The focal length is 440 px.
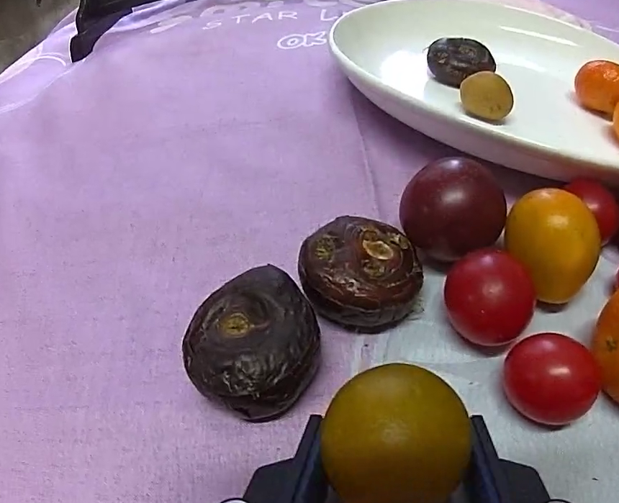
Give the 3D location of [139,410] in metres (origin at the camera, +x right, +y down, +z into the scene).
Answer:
(-0.058, 0.050, 0.133)

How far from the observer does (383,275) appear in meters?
0.140

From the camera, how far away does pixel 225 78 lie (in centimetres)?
29.2

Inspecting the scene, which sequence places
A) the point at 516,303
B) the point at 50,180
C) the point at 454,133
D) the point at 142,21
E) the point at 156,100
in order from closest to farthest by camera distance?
the point at 516,303, the point at 454,133, the point at 50,180, the point at 156,100, the point at 142,21

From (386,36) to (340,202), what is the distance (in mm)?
172

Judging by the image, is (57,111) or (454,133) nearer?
(454,133)

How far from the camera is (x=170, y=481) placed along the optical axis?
117 millimetres

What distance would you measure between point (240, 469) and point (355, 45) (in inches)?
9.73

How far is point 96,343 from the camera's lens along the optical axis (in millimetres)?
154

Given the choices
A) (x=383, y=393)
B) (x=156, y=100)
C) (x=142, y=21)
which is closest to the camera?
(x=383, y=393)

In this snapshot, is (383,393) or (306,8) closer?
(383,393)

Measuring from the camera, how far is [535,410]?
0.108 m

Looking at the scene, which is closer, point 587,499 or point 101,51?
point 587,499

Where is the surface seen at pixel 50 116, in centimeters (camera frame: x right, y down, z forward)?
(-20.6, -11.2, 29.5)

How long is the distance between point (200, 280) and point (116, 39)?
393 millimetres

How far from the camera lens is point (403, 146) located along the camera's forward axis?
0.708 feet

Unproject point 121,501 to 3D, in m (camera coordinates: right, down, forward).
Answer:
(-0.063, 0.073, 0.113)

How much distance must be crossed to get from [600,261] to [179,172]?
204 mm

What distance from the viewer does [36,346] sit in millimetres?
156

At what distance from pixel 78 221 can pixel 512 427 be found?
21.2cm

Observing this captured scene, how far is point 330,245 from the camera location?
146 mm

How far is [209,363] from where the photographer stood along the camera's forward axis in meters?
0.121

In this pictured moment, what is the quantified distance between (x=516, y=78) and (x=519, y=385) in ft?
0.788
